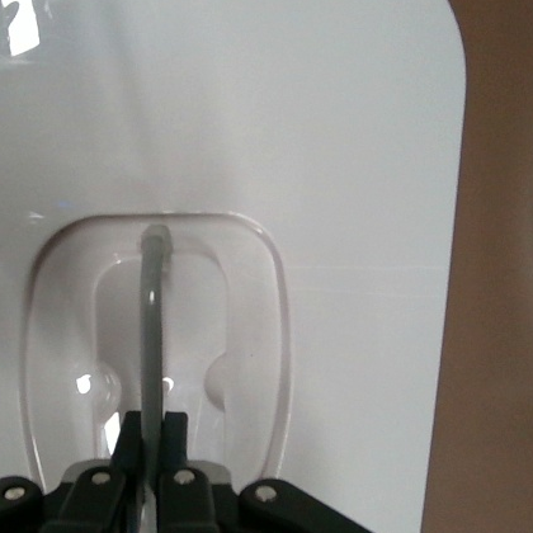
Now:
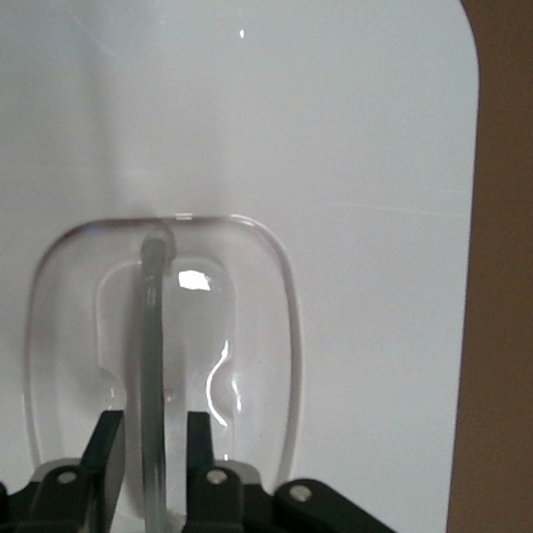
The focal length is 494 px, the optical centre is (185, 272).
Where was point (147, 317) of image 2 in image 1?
moved
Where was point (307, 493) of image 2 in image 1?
on the gripper
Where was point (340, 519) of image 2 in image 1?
on the gripper
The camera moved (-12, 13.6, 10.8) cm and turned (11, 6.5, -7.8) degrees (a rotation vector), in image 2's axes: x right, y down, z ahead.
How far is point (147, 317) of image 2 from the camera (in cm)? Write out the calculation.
Match in image 1: it moved, so can't triangulate
Depth by eye ≈ 17.4 cm
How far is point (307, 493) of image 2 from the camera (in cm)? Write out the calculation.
Match in image 1: it moves with the camera, so can't triangulate
Depth by eye ≈ 10.9 cm
